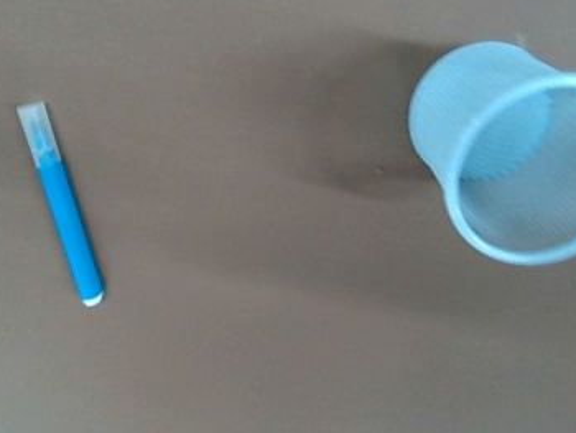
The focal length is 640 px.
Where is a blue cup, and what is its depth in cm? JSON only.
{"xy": [538, 152], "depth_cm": 36.6}
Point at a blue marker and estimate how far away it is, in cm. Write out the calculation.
Pixel: (60, 193)
Endpoints: (30, 104), (95, 303)
Size in the image = sqrt((95 - 30)**2 + (303 - 104)**2) = 209 px
Actual size ~ 13.2 cm
Distance = focal length * actual size / size in the image = 640 * 13.2 / 209 = 40.4 cm
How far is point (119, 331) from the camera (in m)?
0.44
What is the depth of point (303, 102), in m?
0.36
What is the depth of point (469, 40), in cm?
34.9
